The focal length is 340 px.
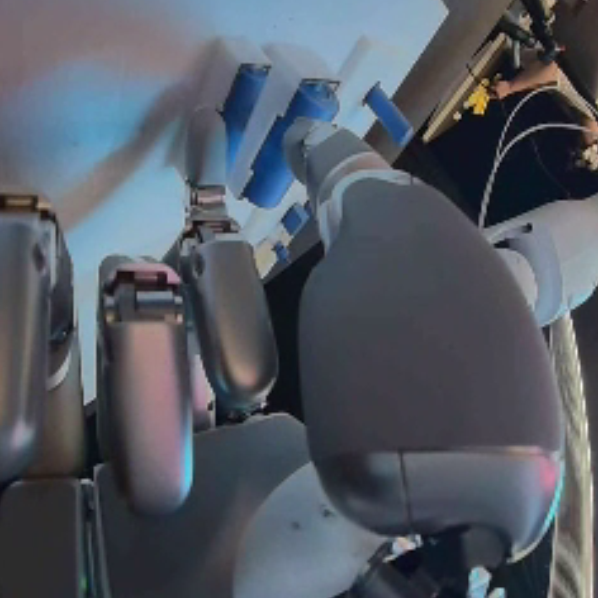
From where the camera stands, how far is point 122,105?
0.09 metres

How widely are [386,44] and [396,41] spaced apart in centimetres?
1.7

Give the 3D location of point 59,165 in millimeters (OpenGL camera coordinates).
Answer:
(-78, 32, -90)

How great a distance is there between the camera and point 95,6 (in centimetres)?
6.2

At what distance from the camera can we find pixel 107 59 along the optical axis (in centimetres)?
7.7

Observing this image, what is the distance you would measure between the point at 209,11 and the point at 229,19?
0.01 metres

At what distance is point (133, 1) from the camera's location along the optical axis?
69 millimetres

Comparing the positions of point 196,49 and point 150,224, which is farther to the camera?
point 150,224

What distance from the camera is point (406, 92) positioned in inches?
14.44

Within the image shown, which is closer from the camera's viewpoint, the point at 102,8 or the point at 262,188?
the point at 102,8

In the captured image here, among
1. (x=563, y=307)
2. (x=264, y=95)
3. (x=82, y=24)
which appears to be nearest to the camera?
(x=82, y=24)

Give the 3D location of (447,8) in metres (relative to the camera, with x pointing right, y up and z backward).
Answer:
(0.150, 0.215, -0.261)

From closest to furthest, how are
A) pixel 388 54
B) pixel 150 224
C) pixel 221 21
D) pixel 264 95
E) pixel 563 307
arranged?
pixel 221 21 < pixel 264 95 < pixel 150 224 < pixel 388 54 < pixel 563 307

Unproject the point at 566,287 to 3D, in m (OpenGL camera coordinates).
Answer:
(0.302, -0.003, -0.323)

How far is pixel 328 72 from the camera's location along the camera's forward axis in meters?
0.15

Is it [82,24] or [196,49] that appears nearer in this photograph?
[82,24]

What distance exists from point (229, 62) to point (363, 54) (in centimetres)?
11.8

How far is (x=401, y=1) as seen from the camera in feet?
0.59

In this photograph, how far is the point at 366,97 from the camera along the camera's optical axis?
0.780ft

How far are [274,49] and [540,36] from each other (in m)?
0.82

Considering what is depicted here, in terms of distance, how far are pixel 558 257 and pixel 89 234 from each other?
1.409ft

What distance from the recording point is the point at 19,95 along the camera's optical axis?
2.43 inches
